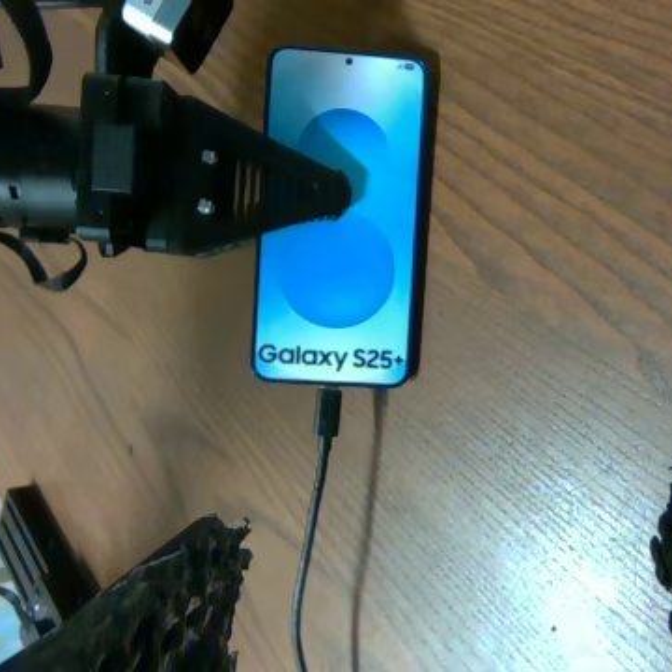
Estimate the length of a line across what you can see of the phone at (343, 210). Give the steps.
Real span ≈ 15.6 cm
Edges: (334, 384), (353, 52)
Apparent span = √((353 - 334)² + (384 - 52)²) = 333 px
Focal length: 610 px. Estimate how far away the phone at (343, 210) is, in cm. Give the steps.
Distance from the camera = focal length · real span / apparent span = 610 · 15.6 / 333 = 28.6 cm
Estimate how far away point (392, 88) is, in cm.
28.3
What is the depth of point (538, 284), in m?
0.258
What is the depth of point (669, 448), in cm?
22.5
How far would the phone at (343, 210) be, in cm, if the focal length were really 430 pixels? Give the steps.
Distance from the camera = focal length · real span / apparent span = 430 · 15.6 / 333 = 20.1 cm
